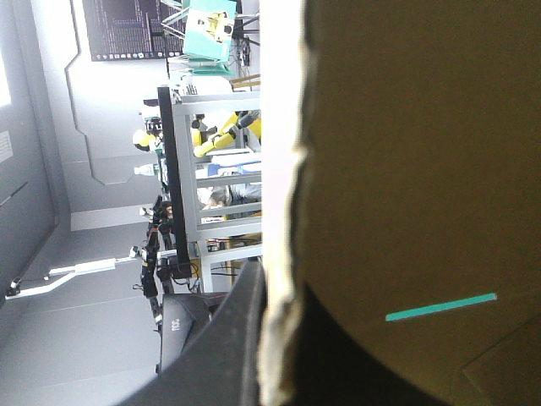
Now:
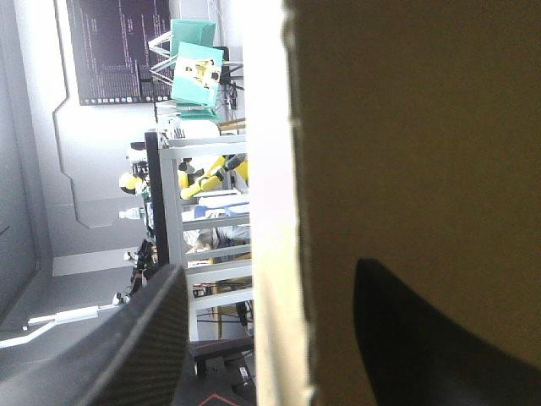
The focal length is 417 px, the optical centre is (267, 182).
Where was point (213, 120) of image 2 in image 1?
[225, 76]
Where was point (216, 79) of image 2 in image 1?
[229, 33]
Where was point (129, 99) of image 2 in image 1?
[141, 55]
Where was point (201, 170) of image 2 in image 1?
[214, 128]
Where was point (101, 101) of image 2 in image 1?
[112, 56]
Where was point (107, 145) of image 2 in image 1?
[120, 102]
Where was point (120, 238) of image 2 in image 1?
[135, 194]
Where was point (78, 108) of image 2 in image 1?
[90, 64]
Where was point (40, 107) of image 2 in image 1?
[52, 63]
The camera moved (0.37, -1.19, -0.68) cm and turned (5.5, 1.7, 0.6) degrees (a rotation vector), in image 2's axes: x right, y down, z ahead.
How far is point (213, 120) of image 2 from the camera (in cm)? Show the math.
In image 1: (225, 76)
Lens distortion: small
With the camera's turn undone = (225, 76) rotated by (-5.5, -1.7, -0.6) degrees = (213, 118)
Shift in y = 118 - 120 = -2 px, too small to triangulate
Depth by eye ≈ 347.4 cm
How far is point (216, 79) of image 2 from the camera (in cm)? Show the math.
In image 1: (229, 33)
Lens distortion: small
With the camera's turn undone = (229, 33) rotated by (-5.5, -1.7, -0.6) degrees = (216, 77)
Shift in y = 77 - 79 = -2 px, too small to triangulate
Depth by eye ≈ 315.0 cm
